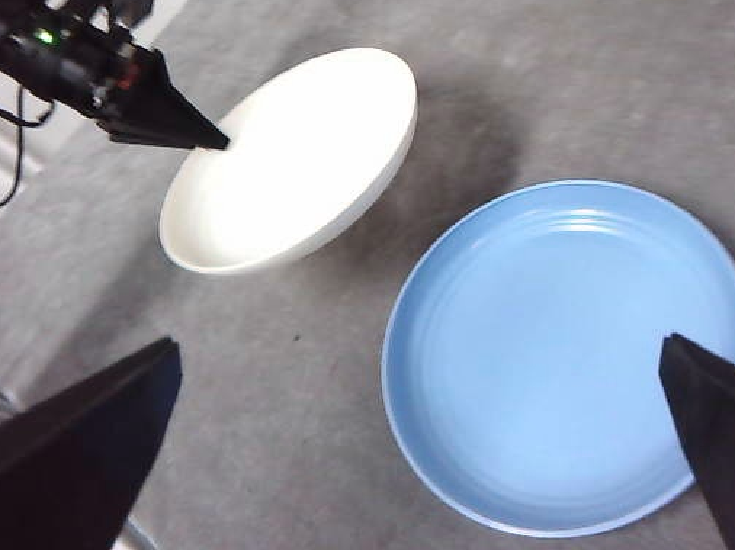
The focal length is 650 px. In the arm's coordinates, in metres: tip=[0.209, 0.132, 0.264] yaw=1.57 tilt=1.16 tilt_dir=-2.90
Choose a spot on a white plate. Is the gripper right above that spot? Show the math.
White plate: pixel (292, 160)
Going straight down, the gripper lands: below the picture
Gap right in the picture ~ -0.189 m
Gap up in the picture ~ 0.278 m
Picture right, in the arm's axes = (cos(yaw), sin(yaw)) = (cos(1.57), sin(1.57)) = (0.001, 1.000)
Picture up, in the arm's axes = (-sin(yaw), cos(yaw)) = (-1.000, 0.001)
Move = gap right * picture right + gap up * picture up = -0.189 * (0.001, 1.000) + 0.278 * (-1.000, 0.001) = (-0.278, -0.189) m
Goal = tip + move = (0.209, 0.132) + (-0.278, -0.189) = (-0.069, -0.057) m
Distance to move = sqrt((-0.278)**2 + (-0.189)**2) = 0.336 m
Lined up (within 0.02 m)? 0.336 >= 0.02, so no
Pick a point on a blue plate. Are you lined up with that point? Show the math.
Blue plate: pixel (568, 354)
Going straight down, the gripper lands: below the picture
Gap right in the picture ~ -0.026 m
Gap up in the picture ~ 0.116 m
Picture right, in the arm's axes = (cos(yaw), sin(yaw)) = (cos(1.57), sin(1.57)) = (0.001, 1.000)
Picture up, in the arm's axes = (-sin(yaw), cos(yaw)) = (-1.000, 0.001)
Move = gap right * picture right + gap up * picture up = -0.026 * (0.001, 1.000) + 0.116 * (-1.000, 0.001) = (-0.116, -0.026) m
Goal = tip + move = (0.209, 0.132) + (-0.116, -0.026) = (0.093, 0.106) m
Distance to move = sqrt((-0.116)**2 + (-0.026)**2) = 0.119 m
Lined up (within 0.02 m)? 0.119 >= 0.02, so no
